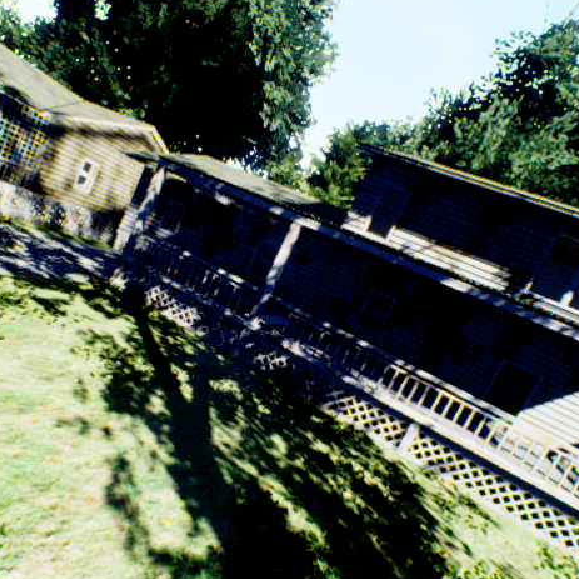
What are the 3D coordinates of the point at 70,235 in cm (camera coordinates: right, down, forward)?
(-1029, -251, 1796)

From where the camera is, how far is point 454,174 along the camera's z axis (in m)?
13.8

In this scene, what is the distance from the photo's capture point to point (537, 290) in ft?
60.6

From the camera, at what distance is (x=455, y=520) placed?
784 cm

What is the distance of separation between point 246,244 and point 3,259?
9163 mm

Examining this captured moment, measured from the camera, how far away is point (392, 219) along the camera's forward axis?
1572 centimetres

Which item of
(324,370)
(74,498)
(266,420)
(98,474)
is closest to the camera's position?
(74,498)

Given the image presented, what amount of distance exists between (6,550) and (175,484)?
2.05m

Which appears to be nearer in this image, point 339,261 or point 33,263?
point 33,263

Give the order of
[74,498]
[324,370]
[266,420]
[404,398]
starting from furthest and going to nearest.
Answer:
1. [404,398]
2. [324,370]
3. [266,420]
4. [74,498]

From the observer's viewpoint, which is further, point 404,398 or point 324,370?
point 404,398

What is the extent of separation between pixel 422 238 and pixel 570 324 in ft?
21.7

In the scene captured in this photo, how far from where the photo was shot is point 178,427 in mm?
6190

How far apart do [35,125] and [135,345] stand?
13917 millimetres

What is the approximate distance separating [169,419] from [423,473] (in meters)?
6.41

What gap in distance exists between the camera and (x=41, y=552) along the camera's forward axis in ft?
10.3

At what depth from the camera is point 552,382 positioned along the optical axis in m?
13.7

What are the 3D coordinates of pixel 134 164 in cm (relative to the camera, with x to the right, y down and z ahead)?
(-900, -718, 2260)

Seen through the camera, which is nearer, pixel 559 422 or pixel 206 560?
pixel 206 560

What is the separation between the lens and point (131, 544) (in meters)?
3.67

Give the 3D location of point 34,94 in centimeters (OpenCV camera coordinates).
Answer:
(-1130, -860, 1703)

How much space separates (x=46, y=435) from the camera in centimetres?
451

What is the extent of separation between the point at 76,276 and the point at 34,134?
1055 cm
